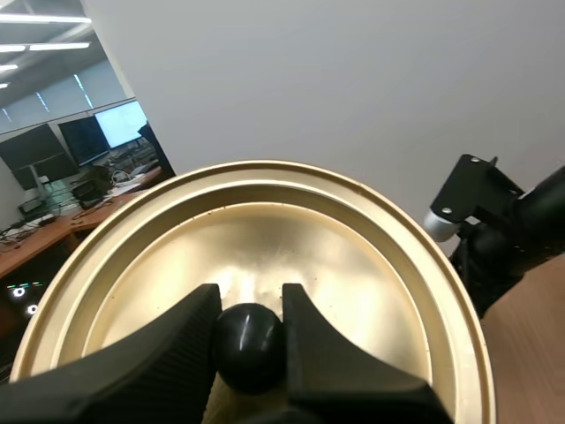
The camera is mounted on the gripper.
Prompt: The spot at pixel column 1, row 140 to the gold round lid seen at column 266, row 222, how far? Reply in plain English.
Response: The segment joining the spot at pixel column 1, row 140 and the gold round lid seen at column 266, row 222 has a length of 316.7 cm.

Prompt: how far the spot at pixel column 268, row 141 from the spot at pixel column 483, row 373
Reply in plain English.
Response: distance from the spot at pixel column 268, row 141 to the spot at pixel column 483, row 373 is roughly 54.3 cm

Prompt: Quick one: depth of the spot at pixel column 360, row 168? Reply in plain English.
Response: The camera is separated from the spot at pixel column 360, row 168 by 60.0 cm.

Prompt: The spot at pixel column 139, row 87 vs the gold round lid seen at column 266, row 222: is the first one nearer the camera?
Response: No

Prompt: Which of the spot at pixel column 483, row 373 or the spot at pixel column 1, row 140 is the shorter distance from the camera? Reply in plain English.
Response: Comparing how far the spot at pixel column 483, row 373 and the spot at pixel column 1, row 140 are from the camera, the nearer is the spot at pixel column 483, row 373.

